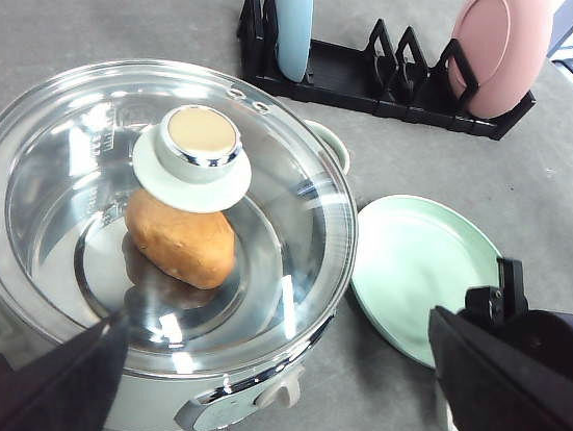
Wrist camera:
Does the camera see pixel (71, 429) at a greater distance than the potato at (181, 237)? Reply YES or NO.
NO.
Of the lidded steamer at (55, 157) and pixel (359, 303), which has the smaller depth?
The lidded steamer at (55, 157).
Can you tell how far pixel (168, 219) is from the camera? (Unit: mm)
~334 mm.
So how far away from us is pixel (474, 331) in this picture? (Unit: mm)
~111 mm.
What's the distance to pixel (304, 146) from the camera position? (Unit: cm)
~38.2 cm.
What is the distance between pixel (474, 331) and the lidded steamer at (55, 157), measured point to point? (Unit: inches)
~12.2 in.
